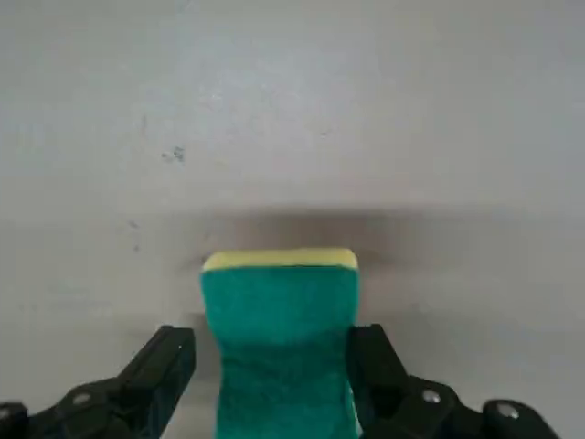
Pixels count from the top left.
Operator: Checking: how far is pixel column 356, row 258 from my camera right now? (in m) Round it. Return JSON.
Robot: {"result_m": 0.17}
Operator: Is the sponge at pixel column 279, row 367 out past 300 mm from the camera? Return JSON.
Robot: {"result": false}
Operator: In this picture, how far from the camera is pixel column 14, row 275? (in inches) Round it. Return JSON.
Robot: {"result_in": 7}
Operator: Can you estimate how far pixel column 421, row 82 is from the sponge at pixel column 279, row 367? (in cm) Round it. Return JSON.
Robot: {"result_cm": 14}
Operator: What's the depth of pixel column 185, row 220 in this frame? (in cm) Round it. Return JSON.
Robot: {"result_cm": 17}
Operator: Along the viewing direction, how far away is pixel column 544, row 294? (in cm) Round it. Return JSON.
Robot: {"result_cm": 17}
